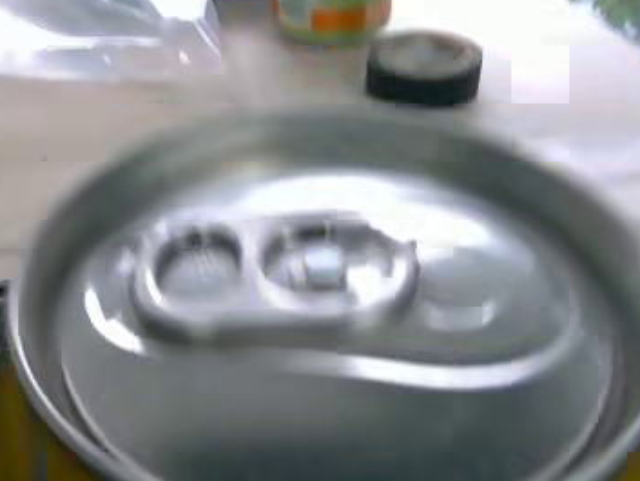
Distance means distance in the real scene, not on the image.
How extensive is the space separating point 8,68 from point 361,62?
177mm

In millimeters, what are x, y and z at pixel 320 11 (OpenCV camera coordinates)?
(0, -114, 360)

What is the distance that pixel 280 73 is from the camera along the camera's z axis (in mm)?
341

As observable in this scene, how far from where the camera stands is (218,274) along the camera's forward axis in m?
0.07

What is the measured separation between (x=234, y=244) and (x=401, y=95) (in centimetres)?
26.2

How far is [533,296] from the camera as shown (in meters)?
0.07

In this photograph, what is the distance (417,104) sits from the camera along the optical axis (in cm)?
31.9

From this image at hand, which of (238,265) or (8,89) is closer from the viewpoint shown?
(238,265)

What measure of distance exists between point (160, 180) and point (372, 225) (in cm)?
2.3

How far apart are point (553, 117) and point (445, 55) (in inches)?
2.21

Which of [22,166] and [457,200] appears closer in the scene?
[457,200]

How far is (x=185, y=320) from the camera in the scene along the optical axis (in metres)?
0.06

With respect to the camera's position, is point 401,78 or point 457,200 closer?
point 457,200

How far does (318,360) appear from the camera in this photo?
0.205ft

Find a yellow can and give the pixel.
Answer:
[339,432]

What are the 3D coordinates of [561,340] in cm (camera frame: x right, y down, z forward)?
(2.2, 0.9, 6.9)

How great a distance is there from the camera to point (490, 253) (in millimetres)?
73

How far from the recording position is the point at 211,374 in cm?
6.2
